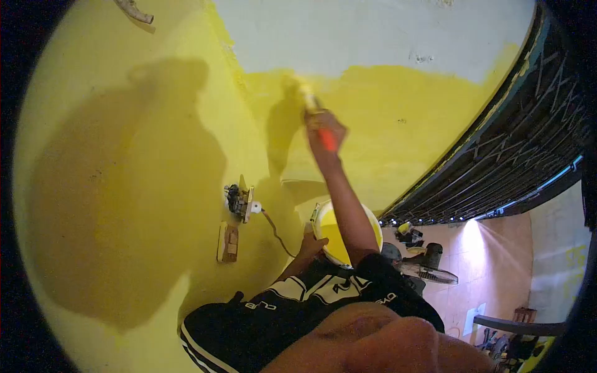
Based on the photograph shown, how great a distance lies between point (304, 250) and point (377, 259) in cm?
24.3

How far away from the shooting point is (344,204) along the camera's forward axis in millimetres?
393

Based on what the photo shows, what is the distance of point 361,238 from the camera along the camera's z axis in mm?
390

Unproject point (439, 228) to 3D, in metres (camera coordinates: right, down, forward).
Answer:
(1.480, 0.498, 1.691)

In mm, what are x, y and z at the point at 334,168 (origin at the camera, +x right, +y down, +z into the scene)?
(57, -29, 378)

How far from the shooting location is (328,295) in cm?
33.7

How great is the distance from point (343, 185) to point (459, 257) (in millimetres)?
2216

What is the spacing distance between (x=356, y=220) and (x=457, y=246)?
2.139 m

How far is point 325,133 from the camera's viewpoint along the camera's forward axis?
0.341 meters

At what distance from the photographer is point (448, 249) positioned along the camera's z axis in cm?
161.3

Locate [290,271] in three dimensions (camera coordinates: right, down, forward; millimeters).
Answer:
(-42, 249, 495)

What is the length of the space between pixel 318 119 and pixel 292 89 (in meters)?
0.105

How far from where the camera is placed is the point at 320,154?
0.369 metres

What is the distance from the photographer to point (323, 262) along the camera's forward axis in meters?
0.557

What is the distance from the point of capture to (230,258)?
0.348 m

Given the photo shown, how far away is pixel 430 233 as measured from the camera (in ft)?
5.503
